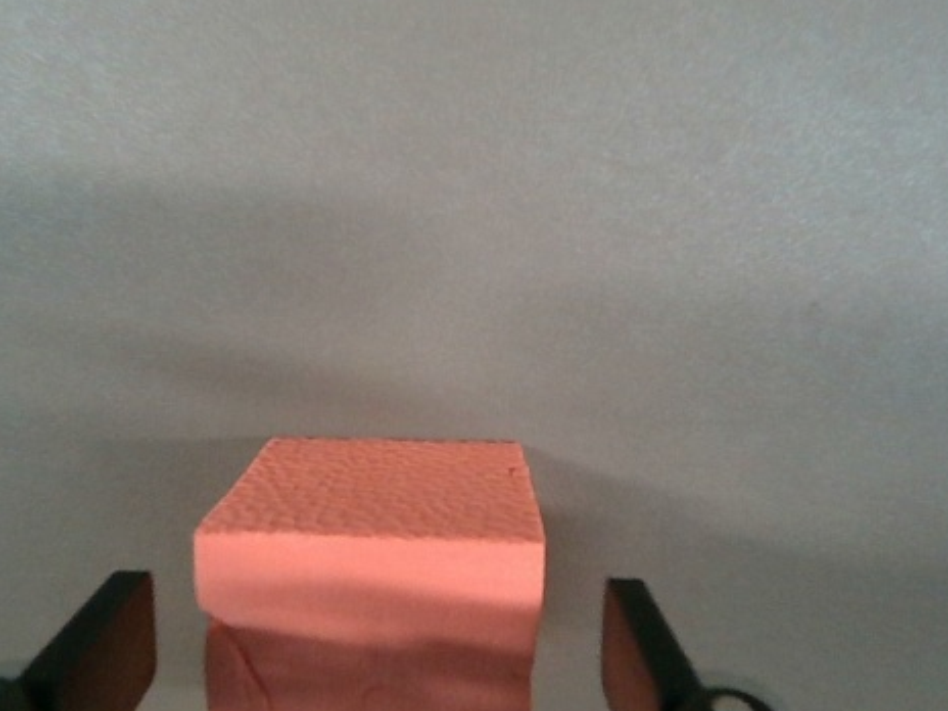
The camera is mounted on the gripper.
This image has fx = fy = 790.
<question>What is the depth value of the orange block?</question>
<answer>5.1 in</answer>
